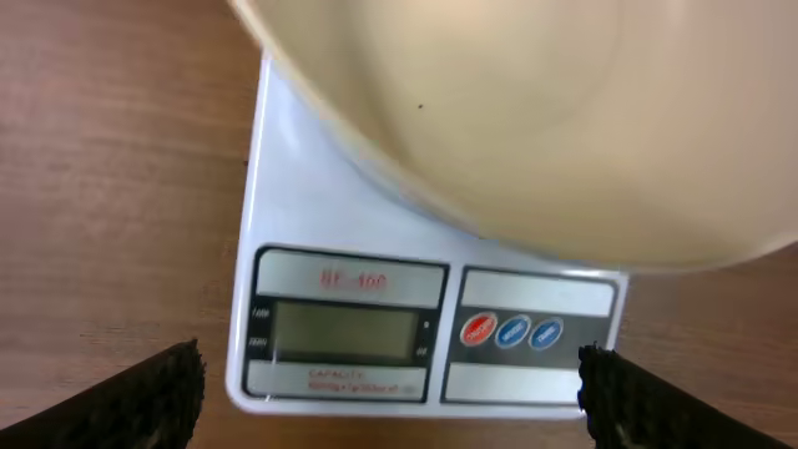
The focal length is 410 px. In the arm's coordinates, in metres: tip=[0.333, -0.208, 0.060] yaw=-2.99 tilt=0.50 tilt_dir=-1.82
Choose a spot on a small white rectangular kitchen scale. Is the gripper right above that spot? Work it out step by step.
Small white rectangular kitchen scale: at (403, 319)
Where the gripper would land: (367, 319)
Gap right in the picture ≈ 0.013 m
Gap up in the picture ≈ -0.001 m
Picture right, in the arm's axes = (cos(yaw), sin(yaw)) = (cos(-2.99), sin(-2.99)) = (-0.989, -0.151)
Picture up, in the arm's axes = (-sin(yaw), cos(yaw)) = (0.151, -0.989)
Move = gap right × picture right + gap up × picture up = 0.013 × (-0.989, -0.151) + (-0.001) × (0.151, -0.989) = (-0.013, -0.001) m
Goal = tip + move = (0.333, -0.208) + (-0.013, -0.001) = (0.320, -0.209) m
Length of the move = √((-0.013)² + (-0.001)²) = 0.013 m
Lined up (within 0.02 m)? 0.013 < 0.02, so yes
